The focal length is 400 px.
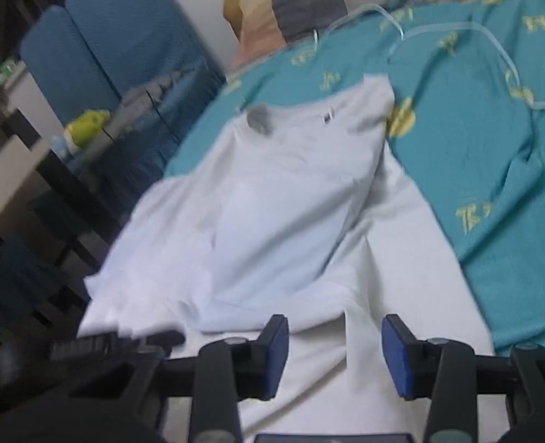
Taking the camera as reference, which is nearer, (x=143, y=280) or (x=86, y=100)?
(x=143, y=280)

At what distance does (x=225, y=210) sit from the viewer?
0.397 metres

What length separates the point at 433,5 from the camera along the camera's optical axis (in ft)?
2.010

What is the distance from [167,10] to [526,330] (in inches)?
53.06

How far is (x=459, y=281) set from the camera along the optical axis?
251mm

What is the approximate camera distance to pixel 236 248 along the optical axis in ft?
1.155

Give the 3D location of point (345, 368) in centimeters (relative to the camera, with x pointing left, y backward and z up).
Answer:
(-4.6, -24.8, -9.6)

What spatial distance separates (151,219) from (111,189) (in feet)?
2.397

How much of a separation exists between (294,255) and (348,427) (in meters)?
0.144

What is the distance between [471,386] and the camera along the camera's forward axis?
2.64 inches

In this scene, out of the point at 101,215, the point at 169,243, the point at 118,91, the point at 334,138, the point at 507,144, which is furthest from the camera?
the point at 118,91

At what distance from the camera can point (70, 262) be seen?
1657mm

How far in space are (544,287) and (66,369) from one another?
0.970 ft

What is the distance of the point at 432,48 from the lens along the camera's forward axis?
0.501 meters

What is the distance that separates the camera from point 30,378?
16.7cm

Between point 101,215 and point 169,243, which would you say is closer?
point 169,243

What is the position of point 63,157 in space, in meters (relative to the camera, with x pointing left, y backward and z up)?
(0.752, -1.282, 0.224)

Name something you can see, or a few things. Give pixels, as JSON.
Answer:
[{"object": "thin white cable", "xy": [505, 55]}]
